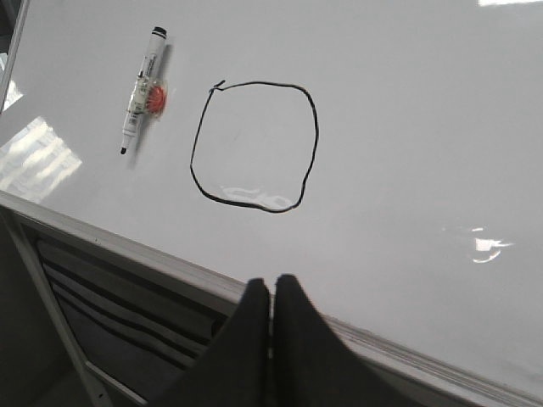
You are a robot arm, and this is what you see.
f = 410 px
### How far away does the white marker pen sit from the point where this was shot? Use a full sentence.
From the look of it, the white marker pen is 44.3 centimetres from the camera.

